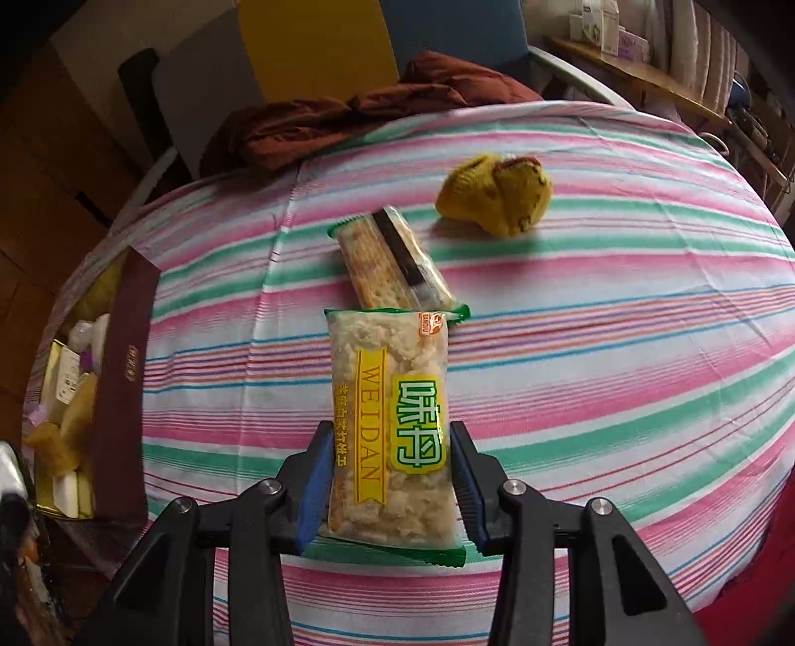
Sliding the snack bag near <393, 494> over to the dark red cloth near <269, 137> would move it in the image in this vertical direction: up.
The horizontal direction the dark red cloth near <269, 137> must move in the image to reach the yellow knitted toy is right.
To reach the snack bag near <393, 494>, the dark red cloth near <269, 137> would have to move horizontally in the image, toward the right.
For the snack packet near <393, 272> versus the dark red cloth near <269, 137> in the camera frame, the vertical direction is down.
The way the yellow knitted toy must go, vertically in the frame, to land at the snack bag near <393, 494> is down.
